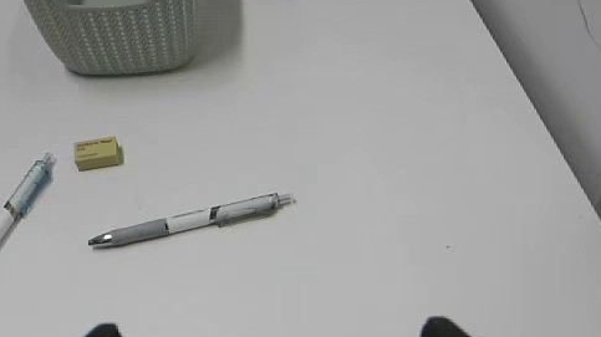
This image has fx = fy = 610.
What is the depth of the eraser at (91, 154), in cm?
45.1
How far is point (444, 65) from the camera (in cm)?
53.6
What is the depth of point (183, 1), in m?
0.482
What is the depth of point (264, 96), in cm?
51.5
